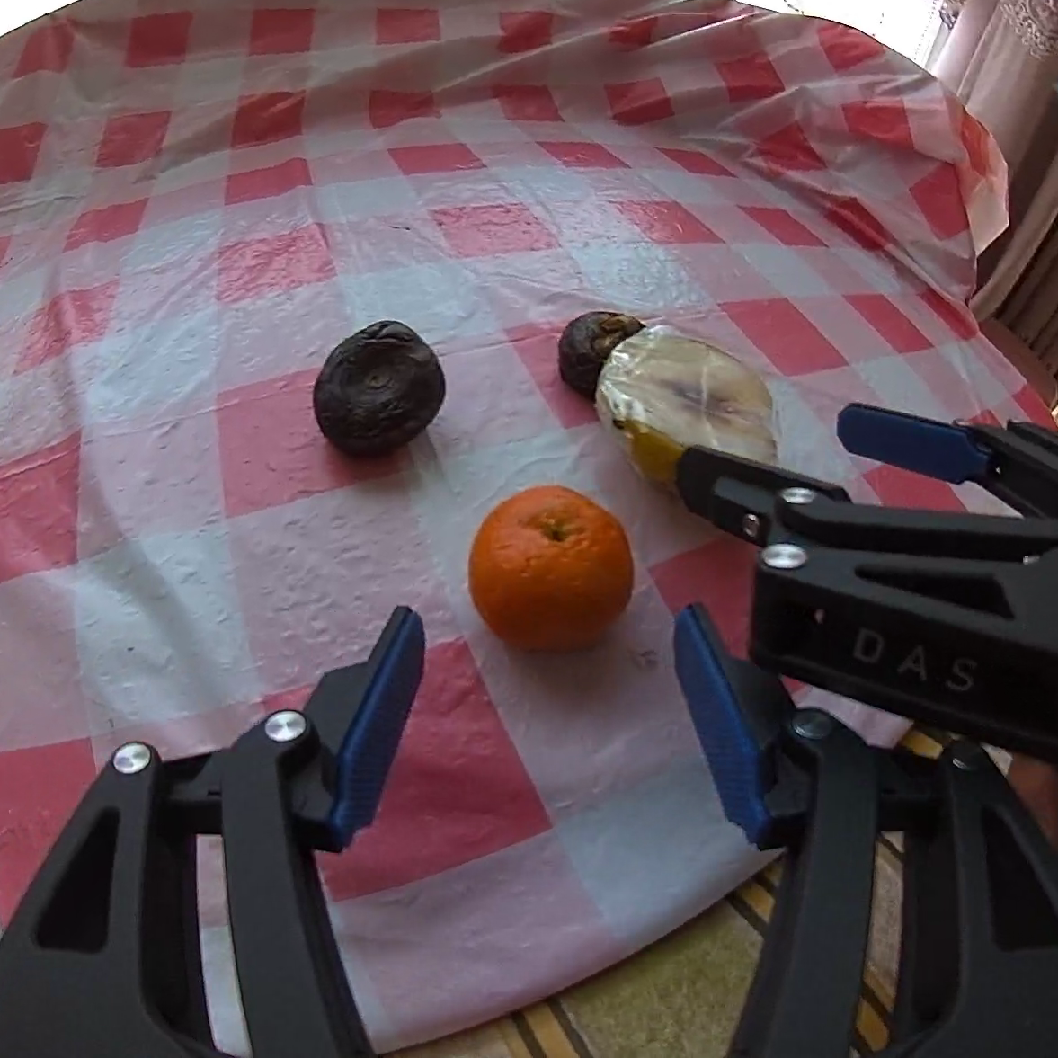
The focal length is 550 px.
> If someone pokes the left side of the dark fruit at [381, 386] from the camera's perspective, does it slide closer or farther with respect to the orange at [551, 561]?
closer
> To set a cup down as far from the glossy red-and-white checked plastic cloth at [106, 248] as possible, which side of the image should it go on, right or left?
right
> Which side of the orange at [551, 561], right or left, should a spoon go if it must sit between the orange at [551, 561] and the dark fruit at [381, 386] in the picture?
left
> If a spotlight crossed the photo starting at the left edge, would it light the glossy red-and-white checked plastic cloth at [106, 248] before or after lighting the centre?
before
